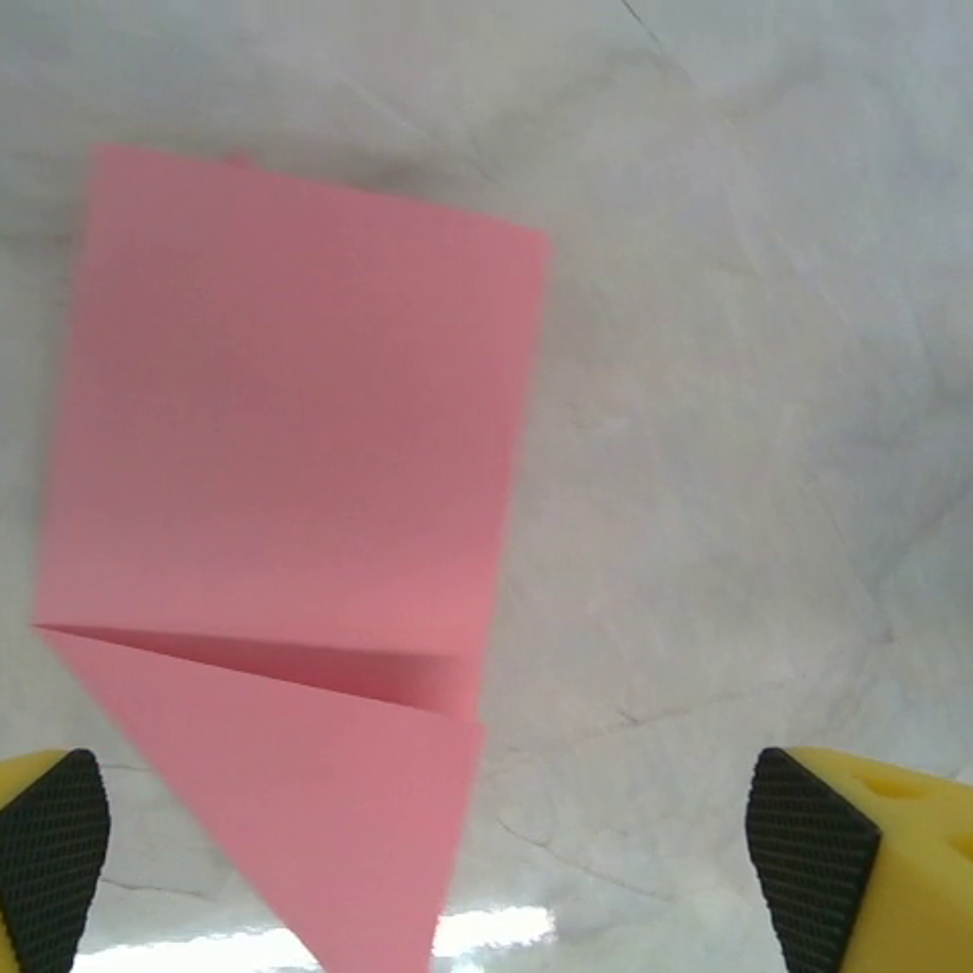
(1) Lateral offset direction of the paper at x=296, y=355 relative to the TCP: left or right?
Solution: left
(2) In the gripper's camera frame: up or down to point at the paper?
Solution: up
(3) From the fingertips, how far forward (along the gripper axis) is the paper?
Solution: around 10.3 cm
